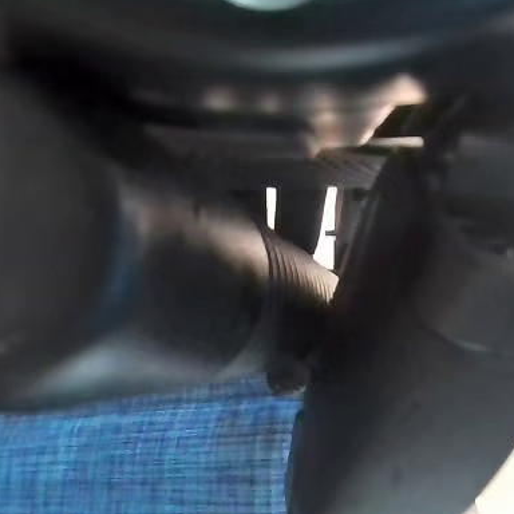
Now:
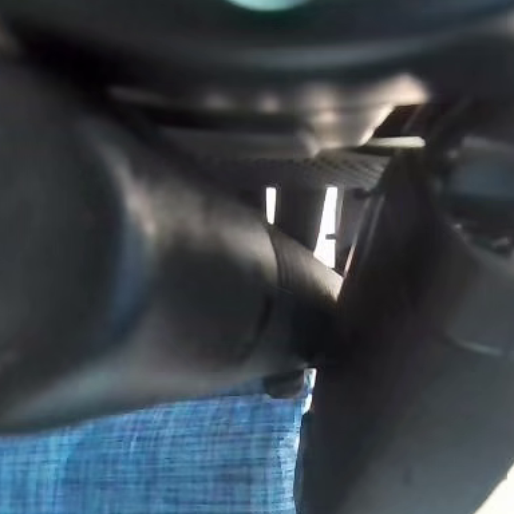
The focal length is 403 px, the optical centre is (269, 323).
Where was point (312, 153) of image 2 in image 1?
on the gripper
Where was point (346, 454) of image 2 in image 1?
on the gripper
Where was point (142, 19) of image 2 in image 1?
on the gripper
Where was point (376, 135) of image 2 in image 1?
on the gripper
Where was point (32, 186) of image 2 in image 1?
on the gripper
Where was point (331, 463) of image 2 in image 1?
on the gripper
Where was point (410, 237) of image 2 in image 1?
on the gripper
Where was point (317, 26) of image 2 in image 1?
on the gripper
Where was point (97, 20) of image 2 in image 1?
on the gripper
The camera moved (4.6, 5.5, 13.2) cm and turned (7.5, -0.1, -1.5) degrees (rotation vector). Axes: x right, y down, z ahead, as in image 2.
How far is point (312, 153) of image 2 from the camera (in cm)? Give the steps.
Same point in image 1: it moves with the camera, so can't triangulate
Depth by eye ≈ 6.2 cm
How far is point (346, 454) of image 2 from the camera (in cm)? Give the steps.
Same point in image 1: it moves with the camera, so can't triangulate
Depth by eye ≈ 7.8 cm
